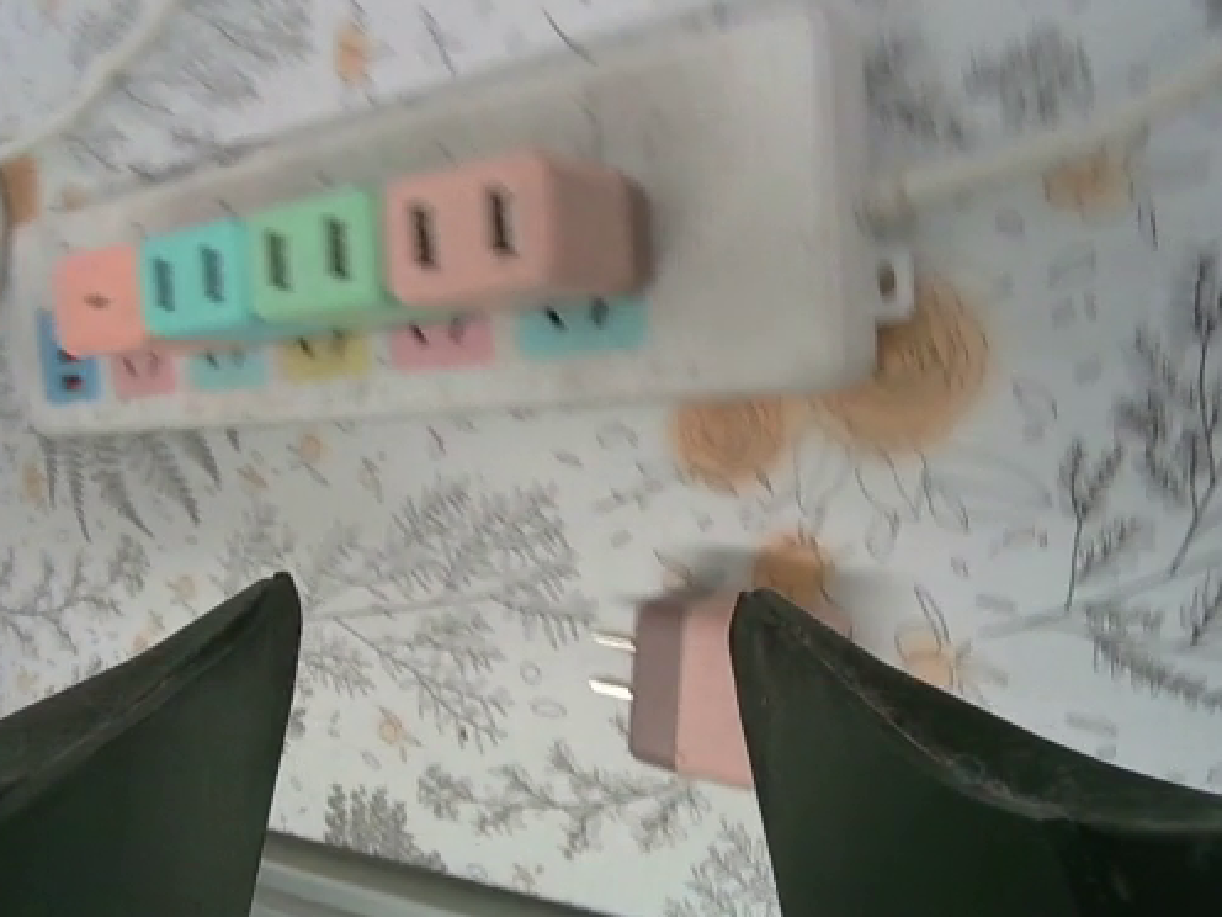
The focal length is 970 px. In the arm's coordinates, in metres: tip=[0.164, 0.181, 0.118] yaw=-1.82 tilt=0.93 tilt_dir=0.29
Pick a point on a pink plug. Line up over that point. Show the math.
Pink plug: at (508, 230)
Going straight down, the gripper lands at: (769, 522)
Error right in the picture ≈ -0.024 m
Error up in the picture ≈ 0.063 m
Picture right, in the arm's axes = (cos(yaw), sin(yaw)) = (cos(-1.82), sin(-1.82)) = (-0.247, -0.969)
Picture up, in the arm's axes = (-sin(yaw), cos(yaw)) = (0.969, -0.247)
Move = error right · picture right + error up · picture up = -0.024 · (-0.247, -0.969) + 0.063 · (0.969, -0.247) = (0.067, 0.008) m
New position = tip + move = (0.164, 0.181) + (0.067, 0.008) = (0.231, 0.189) m
Length of the move = √(0.067² + 0.008²) = 0.067 m
Lined up to begin with (within 0.02 m)? 0.067 ≥ 0.02, so no
